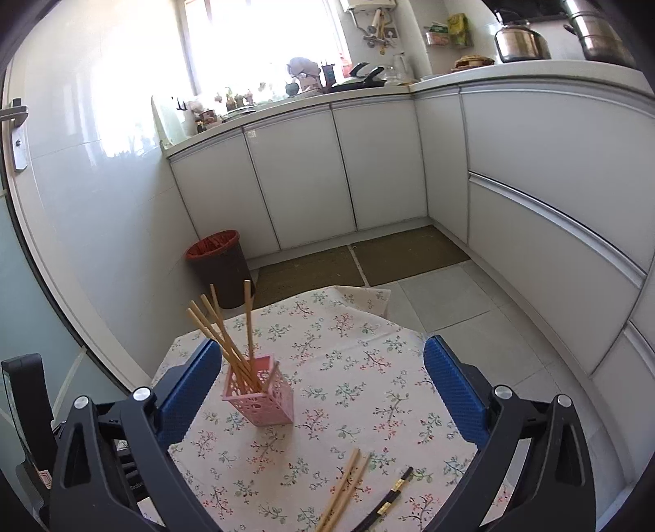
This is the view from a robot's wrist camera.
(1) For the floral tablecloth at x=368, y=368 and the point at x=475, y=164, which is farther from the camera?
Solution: point at x=475, y=164
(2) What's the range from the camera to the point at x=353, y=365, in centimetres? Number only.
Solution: 42.7
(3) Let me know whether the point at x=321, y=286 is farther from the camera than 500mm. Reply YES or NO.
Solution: YES
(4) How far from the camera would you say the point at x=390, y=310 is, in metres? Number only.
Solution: 0.885
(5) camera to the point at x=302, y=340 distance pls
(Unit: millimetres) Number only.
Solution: 502
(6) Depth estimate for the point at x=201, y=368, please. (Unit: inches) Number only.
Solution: 3.7
